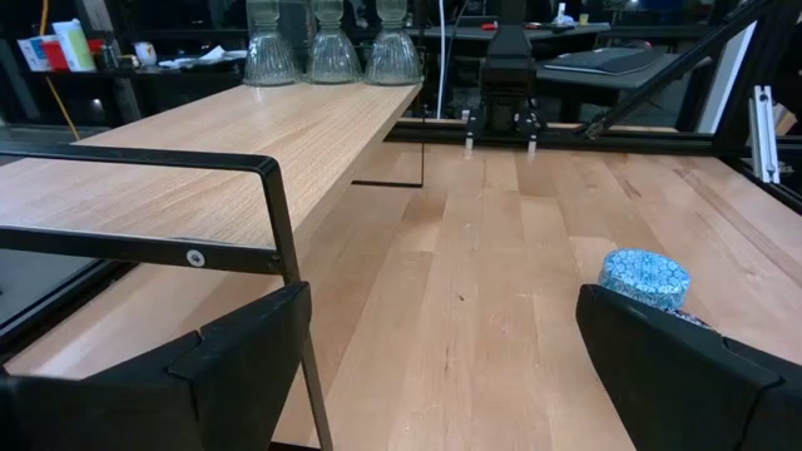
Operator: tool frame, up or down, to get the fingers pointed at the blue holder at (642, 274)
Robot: down
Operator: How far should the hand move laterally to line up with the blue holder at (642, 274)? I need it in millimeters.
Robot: 181 mm to the right
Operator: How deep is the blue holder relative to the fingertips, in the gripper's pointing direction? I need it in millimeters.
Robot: ~197 mm
